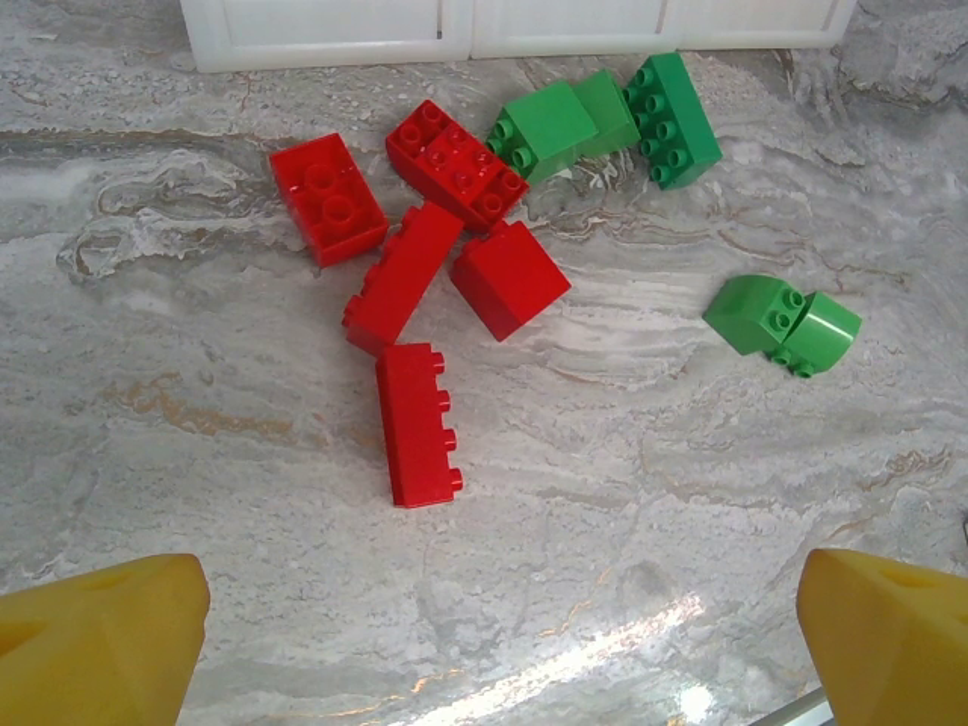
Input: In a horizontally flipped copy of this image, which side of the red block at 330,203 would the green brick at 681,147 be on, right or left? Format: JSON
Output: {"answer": "left"}
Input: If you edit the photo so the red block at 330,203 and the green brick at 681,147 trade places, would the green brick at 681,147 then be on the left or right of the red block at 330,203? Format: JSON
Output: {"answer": "left"}
